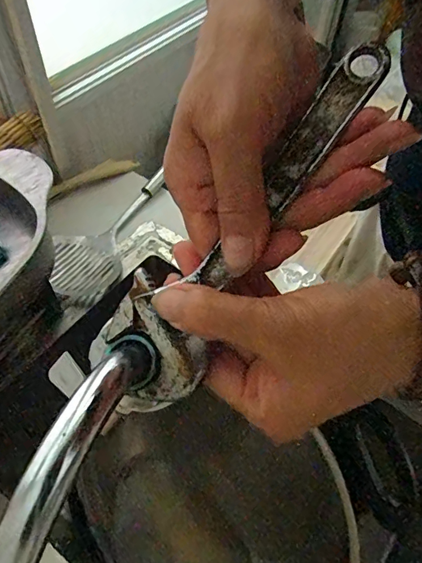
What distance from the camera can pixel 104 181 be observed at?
2.193 ft

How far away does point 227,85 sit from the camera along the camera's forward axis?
0.172 meters

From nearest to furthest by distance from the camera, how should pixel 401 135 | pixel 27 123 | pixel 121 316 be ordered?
1. pixel 401 135
2. pixel 121 316
3. pixel 27 123

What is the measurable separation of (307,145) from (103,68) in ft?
1.754

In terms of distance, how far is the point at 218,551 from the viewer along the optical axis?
0.500m

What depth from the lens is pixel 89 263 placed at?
0.570m

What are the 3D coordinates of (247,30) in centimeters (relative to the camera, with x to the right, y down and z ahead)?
(1.4, -9.8, 17.3)

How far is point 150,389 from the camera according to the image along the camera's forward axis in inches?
8.13

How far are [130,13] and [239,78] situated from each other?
624mm

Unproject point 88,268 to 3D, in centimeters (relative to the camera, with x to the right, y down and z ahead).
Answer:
(-15.6, -1.6, 56.4)

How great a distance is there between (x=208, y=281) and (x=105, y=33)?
613 millimetres

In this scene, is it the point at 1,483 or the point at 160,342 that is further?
the point at 1,483

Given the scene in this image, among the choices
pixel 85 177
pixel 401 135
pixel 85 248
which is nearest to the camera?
pixel 401 135

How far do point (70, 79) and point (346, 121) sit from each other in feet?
1.720

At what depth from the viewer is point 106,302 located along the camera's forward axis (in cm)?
54.5

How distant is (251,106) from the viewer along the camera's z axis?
0.172 meters

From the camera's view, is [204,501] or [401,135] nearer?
[401,135]

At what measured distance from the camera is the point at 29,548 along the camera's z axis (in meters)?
0.143

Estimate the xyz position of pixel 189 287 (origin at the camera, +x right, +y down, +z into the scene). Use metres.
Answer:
(-0.010, 0.003, 0.199)

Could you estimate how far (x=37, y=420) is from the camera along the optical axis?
18.33 inches

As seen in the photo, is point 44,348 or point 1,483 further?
point 44,348

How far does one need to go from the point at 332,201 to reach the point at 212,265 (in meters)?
0.062

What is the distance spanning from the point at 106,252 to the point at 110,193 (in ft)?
0.424
